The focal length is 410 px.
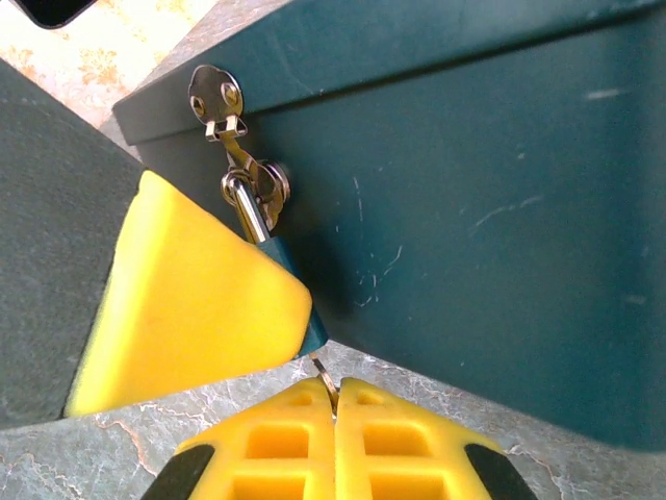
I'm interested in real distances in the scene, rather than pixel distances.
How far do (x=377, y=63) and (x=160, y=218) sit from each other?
0.038m

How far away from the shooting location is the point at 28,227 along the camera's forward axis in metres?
0.052

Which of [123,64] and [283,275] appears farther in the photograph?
[123,64]

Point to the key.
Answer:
(323, 375)

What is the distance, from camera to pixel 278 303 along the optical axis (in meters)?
0.074

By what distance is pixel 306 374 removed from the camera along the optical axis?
0.665 feet

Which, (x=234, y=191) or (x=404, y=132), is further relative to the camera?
(x=234, y=191)

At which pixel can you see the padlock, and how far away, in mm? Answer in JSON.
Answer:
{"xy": [315, 334], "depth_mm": 84}

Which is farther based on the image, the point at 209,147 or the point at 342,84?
the point at 209,147

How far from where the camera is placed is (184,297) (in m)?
0.060

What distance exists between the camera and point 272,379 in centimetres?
21.0

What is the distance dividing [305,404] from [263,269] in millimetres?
29

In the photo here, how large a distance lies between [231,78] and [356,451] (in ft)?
0.239

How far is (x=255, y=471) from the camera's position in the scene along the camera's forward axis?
58mm

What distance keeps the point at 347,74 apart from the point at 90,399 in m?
0.059

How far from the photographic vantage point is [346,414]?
0.073m

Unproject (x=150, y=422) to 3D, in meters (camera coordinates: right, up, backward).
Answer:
(-0.108, -0.102, -0.234)

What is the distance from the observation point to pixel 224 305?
0.065m

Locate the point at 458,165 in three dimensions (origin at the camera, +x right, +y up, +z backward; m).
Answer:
(0.018, 0.012, -0.059)
